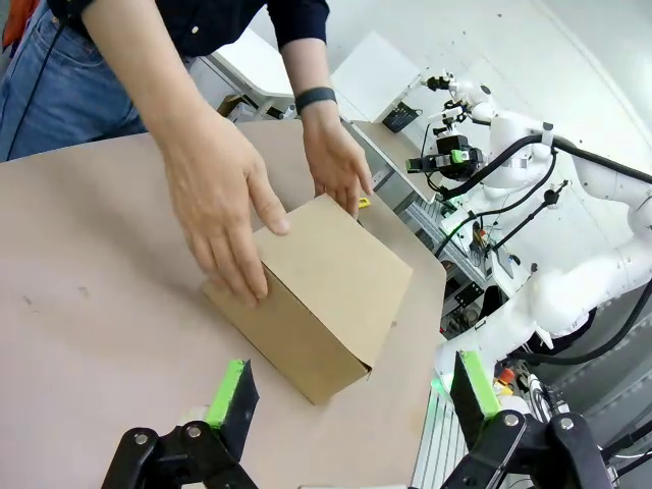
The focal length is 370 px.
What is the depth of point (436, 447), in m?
0.684
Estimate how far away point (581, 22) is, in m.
2.193
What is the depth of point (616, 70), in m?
2.229
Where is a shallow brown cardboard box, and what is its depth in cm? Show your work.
Position in the image: (320, 326)
Edges: (256, 232), (378, 352)
Apparent span = sqrt((378 - 256)**2 + (352 - 232)**2) = 171 px
Actual span ~ 18.0 cm
Distance = focal length * actual span / apparent span = 370 * 18.0 / 171 = 38.9 cm
